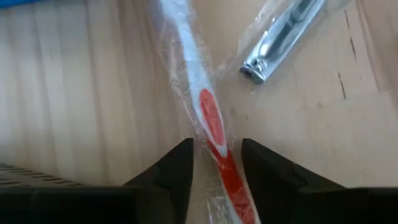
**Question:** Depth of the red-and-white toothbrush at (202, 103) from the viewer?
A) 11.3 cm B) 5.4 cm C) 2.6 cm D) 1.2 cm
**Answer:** A

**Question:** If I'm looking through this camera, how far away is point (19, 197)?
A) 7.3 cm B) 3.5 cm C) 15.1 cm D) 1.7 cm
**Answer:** B

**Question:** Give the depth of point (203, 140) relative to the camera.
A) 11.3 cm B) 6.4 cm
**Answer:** A

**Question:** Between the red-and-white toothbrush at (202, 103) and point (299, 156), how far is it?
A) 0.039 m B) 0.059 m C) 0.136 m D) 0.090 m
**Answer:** B

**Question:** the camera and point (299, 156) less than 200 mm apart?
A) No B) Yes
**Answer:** B

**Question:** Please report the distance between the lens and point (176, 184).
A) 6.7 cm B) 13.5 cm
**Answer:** A

